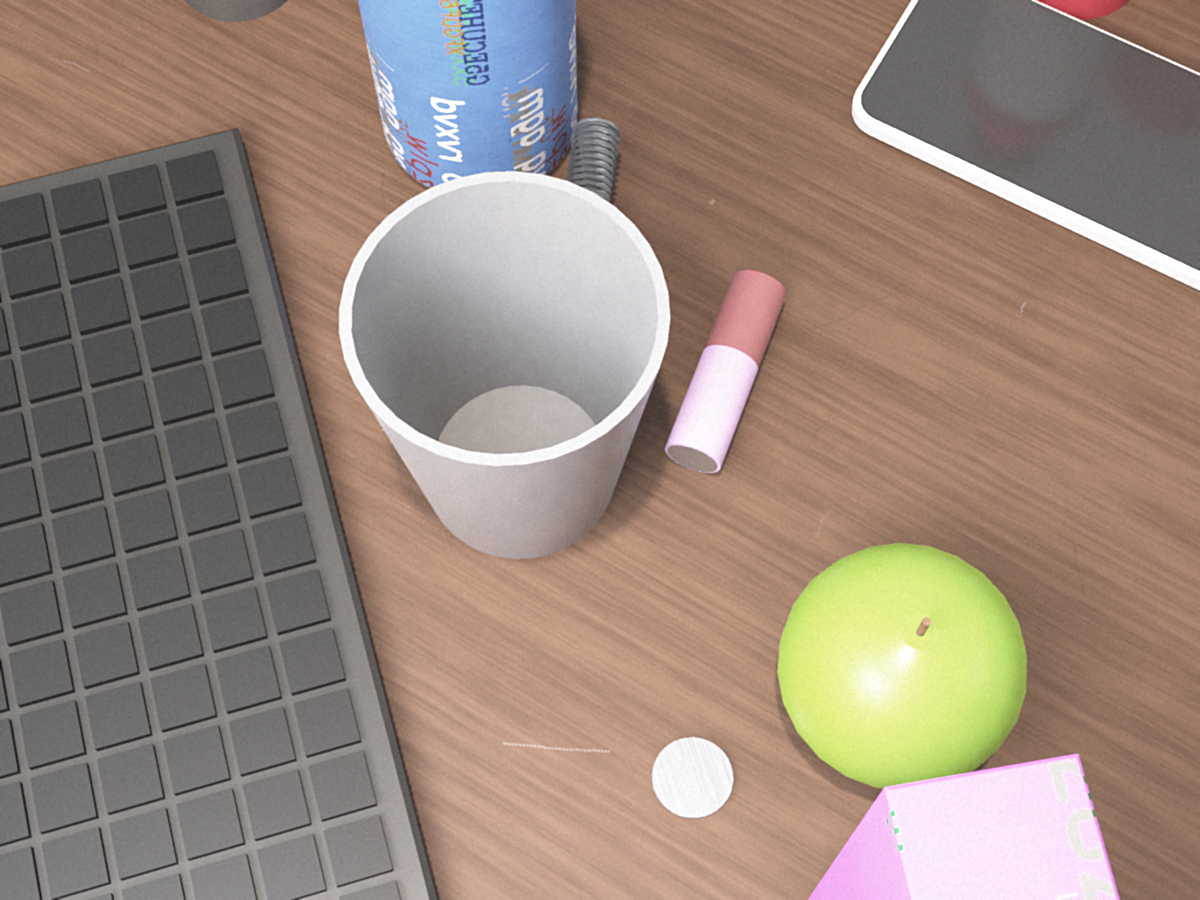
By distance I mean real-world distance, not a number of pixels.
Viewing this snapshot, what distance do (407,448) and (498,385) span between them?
106 millimetres

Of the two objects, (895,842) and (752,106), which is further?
(752,106)

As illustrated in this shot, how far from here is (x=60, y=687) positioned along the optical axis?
512 mm

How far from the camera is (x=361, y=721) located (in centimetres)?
51.1

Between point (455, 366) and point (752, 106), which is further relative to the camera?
point (752, 106)

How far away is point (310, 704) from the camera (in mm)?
510

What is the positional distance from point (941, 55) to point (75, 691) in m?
0.352

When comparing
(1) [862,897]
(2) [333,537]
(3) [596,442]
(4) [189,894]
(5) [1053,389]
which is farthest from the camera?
(5) [1053,389]

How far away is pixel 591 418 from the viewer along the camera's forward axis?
0.559m

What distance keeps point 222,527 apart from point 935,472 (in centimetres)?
22.1

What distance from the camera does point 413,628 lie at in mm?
537

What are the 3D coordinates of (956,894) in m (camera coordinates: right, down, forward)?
(0.068, 0.085, 0.341)

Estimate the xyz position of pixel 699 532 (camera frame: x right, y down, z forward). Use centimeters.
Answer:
(3.1, 2.6, 54.9)

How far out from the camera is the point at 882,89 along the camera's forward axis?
0.604m

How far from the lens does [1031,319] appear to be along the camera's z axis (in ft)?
1.897

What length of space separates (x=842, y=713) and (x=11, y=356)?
28.1 centimetres

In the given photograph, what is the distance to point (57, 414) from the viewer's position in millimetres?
546

